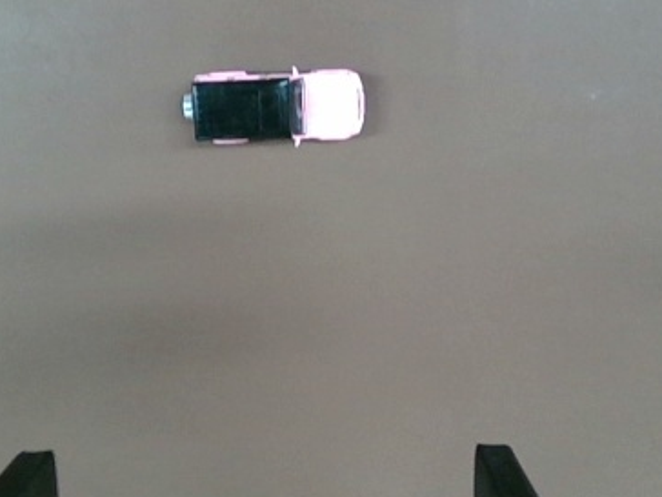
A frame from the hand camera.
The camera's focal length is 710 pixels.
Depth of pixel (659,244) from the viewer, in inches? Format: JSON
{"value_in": 21.6}

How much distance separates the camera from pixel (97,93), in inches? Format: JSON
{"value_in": 21.4}

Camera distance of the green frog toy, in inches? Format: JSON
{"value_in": null}

